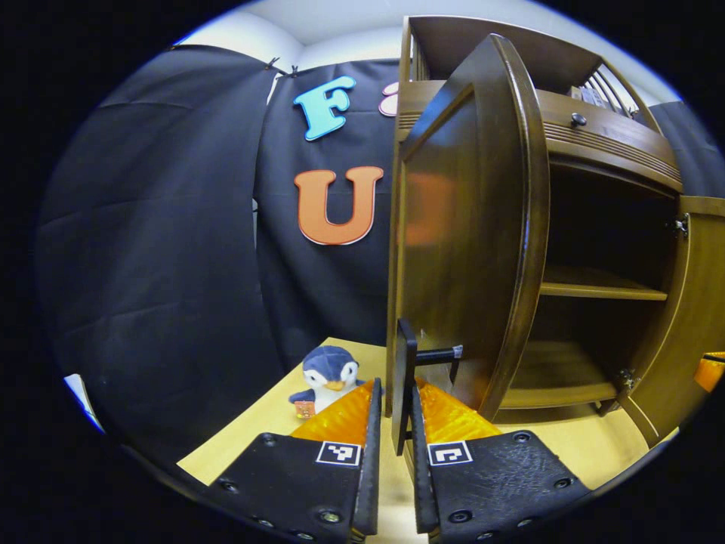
I'm checking: pixel 481,220 further than 18 centimeters from the camera? (yes/no)
No.
Checking: how far is the door at 467,227 from my camera right now? Roughly is fine.
About 15 centimeters.
Range to the plush penguin at 326,370? Roughly is fine.
About 35 centimeters.
Give the depth of pixel 462,100 relative to the camera. Roughly is fine.
About 12 centimeters.
camera to pixel 239,130 distance pls
Roughly is fine.
About 61 centimeters.
What's the depth to pixel 232,256? Roughly is fine.
About 69 centimeters.
Quick sanity check: pixel 339,437 more than 3.8 centimeters out from the camera? (yes/no)
Yes.
